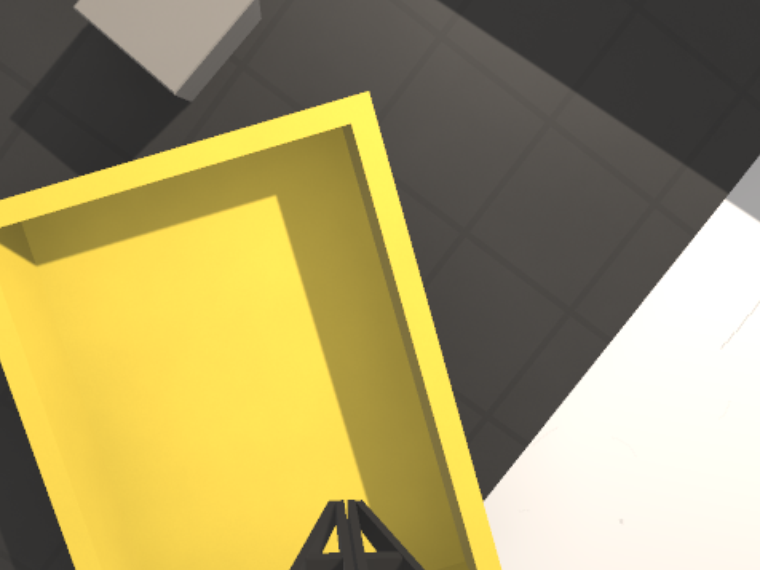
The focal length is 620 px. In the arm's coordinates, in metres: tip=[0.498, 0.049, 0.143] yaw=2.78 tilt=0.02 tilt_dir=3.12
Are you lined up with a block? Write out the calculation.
Block: at (171, 5)
Where the gripper would land: (320, 371)
Offset right in the picture ≈ -0.038 m
Offset up in the picture ≈ 0.107 m
Picture right, in the arm's axes = (cos(yaw), sin(yaw)) = (cos(2.78), sin(2.78)) = (-0.935, 0.354)
Picture up, in the arm's axes = (-sin(yaw), cos(yaw)) = (-0.354, -0.935)
Move = offset right × picture right + offset up × picture up = -0.038 × (-0.935, 0.354) + 0.107 × (-0.354, -0.935) = (-0.002, -0.113) m
New position = tip + move = (0.498, 0.049) + (-0.002, -0.113) = (0.496, -0.064) m
Distance to move = √((-0.002)² + (-0.113)²) = 0.113 m
Lined up (within 0.02 m)? 0.113 ≥ 0.02, so no
